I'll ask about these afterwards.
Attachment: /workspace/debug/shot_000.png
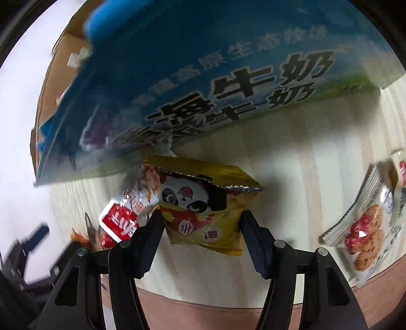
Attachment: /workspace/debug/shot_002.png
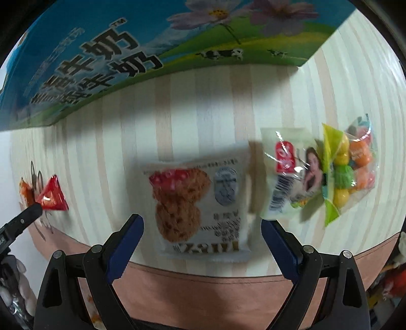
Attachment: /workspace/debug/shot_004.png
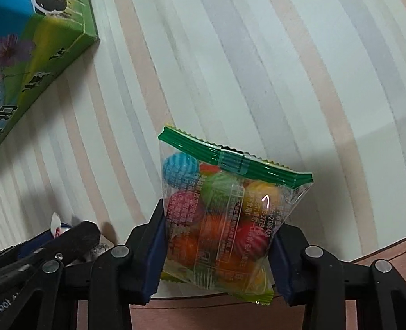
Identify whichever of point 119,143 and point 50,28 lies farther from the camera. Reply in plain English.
That would be point 119,143.
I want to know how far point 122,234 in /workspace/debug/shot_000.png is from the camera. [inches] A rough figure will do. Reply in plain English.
About 6 inches.
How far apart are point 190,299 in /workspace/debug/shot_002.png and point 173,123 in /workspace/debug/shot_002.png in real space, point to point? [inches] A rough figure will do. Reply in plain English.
~8 inches
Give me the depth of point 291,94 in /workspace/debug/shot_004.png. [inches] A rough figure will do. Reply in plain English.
Close to 5 inches.
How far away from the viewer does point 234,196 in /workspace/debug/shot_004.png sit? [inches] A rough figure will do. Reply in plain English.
It's 3 inches away.
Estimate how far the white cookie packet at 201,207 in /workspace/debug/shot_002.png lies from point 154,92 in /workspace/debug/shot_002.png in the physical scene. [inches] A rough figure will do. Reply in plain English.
~4 inches
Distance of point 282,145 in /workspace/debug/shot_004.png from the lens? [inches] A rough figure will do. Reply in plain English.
5 inches, roughly.
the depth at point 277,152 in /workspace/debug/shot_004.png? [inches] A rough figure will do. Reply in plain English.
It's roughly 5 inches from the lens.
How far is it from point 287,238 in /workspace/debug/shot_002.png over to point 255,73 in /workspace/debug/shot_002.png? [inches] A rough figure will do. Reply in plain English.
It comes to 4 inches.
